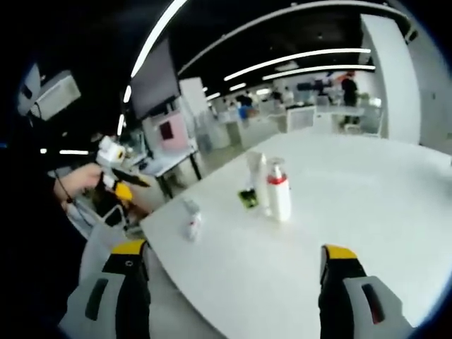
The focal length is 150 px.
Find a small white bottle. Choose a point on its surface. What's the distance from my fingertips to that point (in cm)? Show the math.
Where the fingertips would meet: at (247, 237), depth ~ 12.8 cm
Small white bottle: at (280, 201), depth ~ 33.3 cm
Forward = object depth - fingertip depth = 33.3 - 12.8 = 20.5 cm
Right of the fingertips ~ 9.2 cm
Down from the fingertips ~ 0.2 cm
Straight-line distance = sqrt(forward**2 + right**2 + down**2) = sqrt(20.5**2 + 9.2**2 + 0.2**2) = 22.5 cm
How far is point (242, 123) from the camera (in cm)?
303.4
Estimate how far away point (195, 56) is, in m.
2.81
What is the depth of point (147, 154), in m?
1.36
